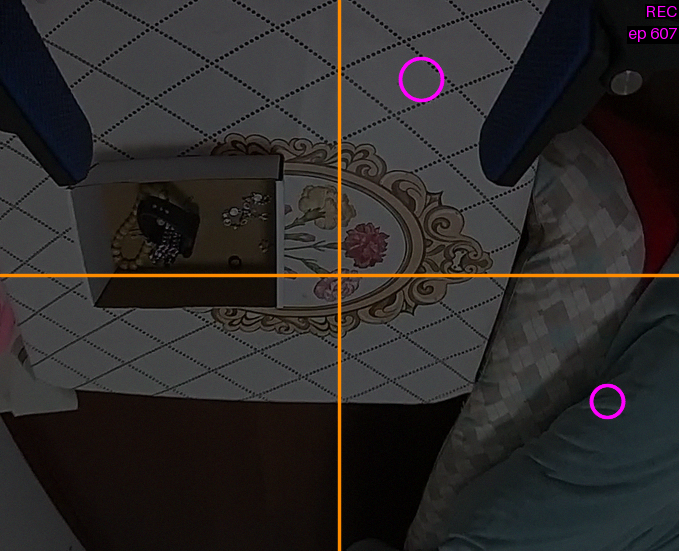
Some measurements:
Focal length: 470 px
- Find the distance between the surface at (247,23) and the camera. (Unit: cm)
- 34.9cm.
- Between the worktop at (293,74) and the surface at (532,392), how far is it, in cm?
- 46.3cm.
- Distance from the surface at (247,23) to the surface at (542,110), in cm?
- 34.0cm.
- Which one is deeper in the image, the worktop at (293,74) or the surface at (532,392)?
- The surface at (532,392).
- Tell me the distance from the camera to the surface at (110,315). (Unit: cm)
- 47.8cm.
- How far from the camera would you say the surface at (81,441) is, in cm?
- 120.4cm.
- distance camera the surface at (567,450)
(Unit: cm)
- 47.4cm.
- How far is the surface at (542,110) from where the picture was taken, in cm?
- 8.4cm.
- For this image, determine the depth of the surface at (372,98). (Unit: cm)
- 39.3cm.
